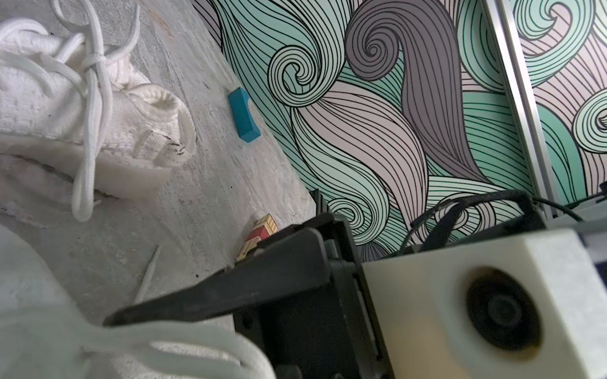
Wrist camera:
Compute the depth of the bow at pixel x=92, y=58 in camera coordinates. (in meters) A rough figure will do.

0.16 meters.

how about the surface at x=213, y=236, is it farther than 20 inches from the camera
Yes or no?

No.

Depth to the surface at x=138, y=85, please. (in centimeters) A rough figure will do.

19 centimeters.

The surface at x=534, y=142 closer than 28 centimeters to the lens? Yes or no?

No.

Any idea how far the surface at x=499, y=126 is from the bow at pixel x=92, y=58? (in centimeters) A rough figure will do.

73 centimeters.

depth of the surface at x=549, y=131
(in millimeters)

685 millimeters.

